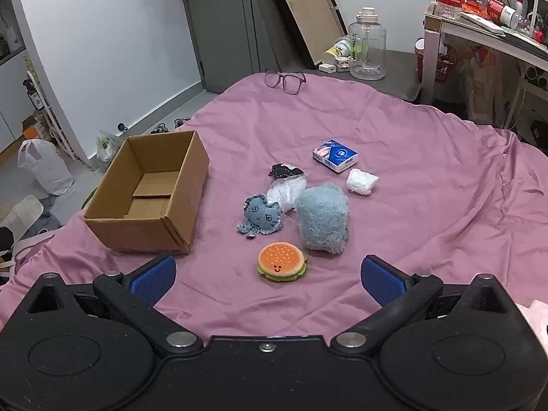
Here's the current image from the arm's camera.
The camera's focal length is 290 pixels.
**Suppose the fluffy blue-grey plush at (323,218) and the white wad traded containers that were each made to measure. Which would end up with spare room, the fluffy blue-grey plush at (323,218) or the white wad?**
The white wad

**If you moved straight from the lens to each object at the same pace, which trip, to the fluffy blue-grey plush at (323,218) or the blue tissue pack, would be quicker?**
The fluffy blue-grey plush

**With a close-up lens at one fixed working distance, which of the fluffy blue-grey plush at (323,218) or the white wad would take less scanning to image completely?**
The white wad

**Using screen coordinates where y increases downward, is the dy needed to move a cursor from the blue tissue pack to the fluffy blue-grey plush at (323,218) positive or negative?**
Positive

